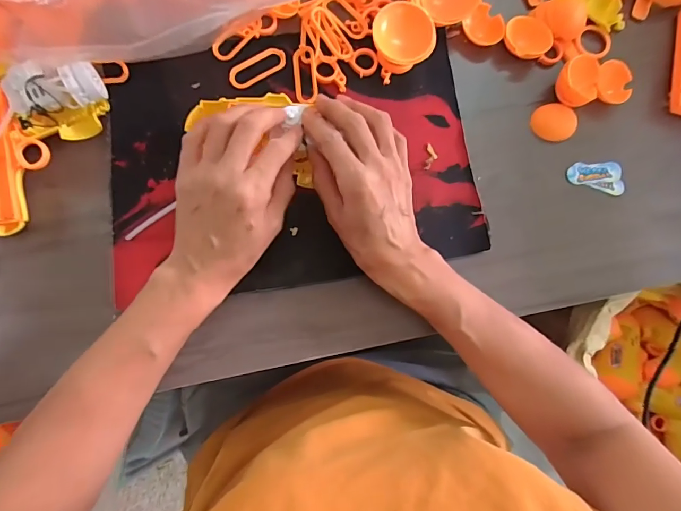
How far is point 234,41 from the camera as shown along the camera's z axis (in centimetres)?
37.3

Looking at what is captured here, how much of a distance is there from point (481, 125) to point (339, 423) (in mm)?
287

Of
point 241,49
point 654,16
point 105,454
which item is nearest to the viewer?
point 105,454

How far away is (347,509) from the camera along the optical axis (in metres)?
0.213

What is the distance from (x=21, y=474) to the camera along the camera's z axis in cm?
24.2

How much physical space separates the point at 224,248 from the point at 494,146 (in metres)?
0.261

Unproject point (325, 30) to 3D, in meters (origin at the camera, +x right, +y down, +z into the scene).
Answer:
(-0.014, -0.205, 0.373)

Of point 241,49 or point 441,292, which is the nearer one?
point 441,292

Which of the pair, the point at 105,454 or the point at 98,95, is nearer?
the point at 105,454

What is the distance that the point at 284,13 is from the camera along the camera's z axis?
0.378 meters

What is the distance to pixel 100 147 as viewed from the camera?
354 millimetres

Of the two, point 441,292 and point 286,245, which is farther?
point 286,245

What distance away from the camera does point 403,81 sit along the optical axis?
1.247ft

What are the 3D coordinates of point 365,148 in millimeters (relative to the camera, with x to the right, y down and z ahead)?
(19, -78, 301)

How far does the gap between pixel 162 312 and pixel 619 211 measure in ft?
1.315

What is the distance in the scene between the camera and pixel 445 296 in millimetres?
310

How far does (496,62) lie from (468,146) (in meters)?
0.099

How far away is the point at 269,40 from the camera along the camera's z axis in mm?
379

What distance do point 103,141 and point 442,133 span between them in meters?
0.299

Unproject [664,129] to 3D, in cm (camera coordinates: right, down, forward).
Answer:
(30.7, -11.9, 39.2)

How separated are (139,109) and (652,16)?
0.505m

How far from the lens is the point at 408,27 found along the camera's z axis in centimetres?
35.9

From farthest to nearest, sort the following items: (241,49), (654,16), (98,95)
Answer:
(654,16), (241,49), (98,95)
